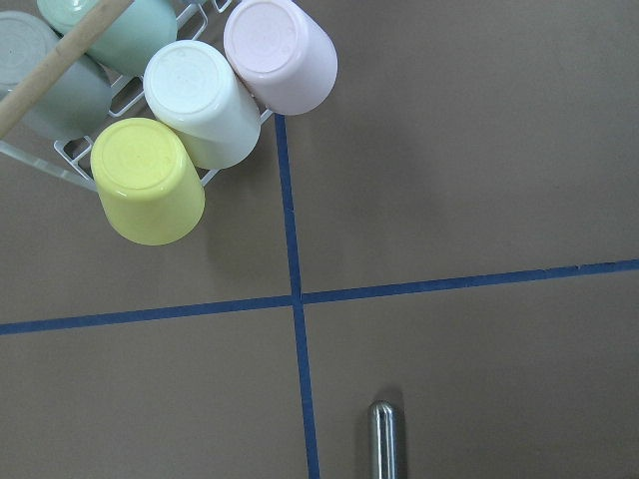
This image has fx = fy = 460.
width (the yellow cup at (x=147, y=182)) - 6.2 cm.
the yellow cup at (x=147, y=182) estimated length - 9.4 cm.
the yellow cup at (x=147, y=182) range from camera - 29.0 cm.
